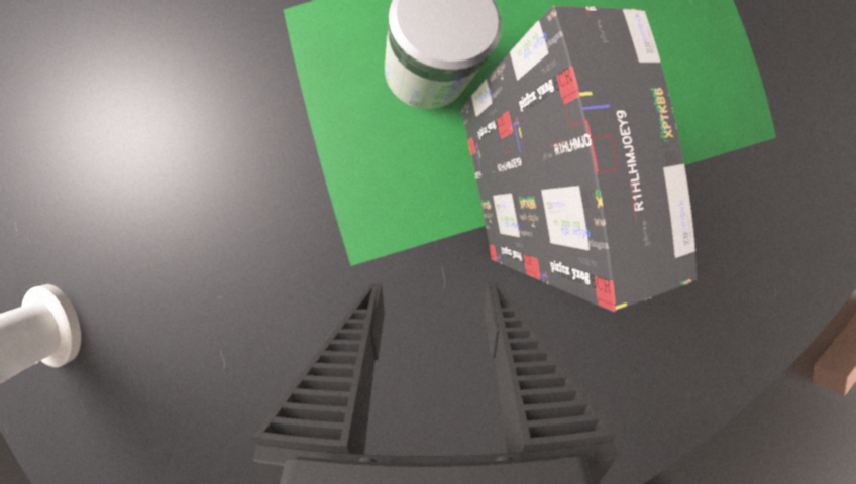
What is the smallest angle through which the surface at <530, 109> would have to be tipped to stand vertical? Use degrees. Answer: 0°
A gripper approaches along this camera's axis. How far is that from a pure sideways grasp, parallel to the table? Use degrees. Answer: 81°
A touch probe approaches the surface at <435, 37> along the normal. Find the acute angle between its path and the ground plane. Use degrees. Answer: 90°
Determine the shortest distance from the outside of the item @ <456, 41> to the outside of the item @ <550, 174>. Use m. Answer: 0.01 metres
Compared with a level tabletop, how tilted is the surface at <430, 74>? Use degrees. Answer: 90°
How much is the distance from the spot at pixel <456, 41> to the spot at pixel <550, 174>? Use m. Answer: 0.10 metres
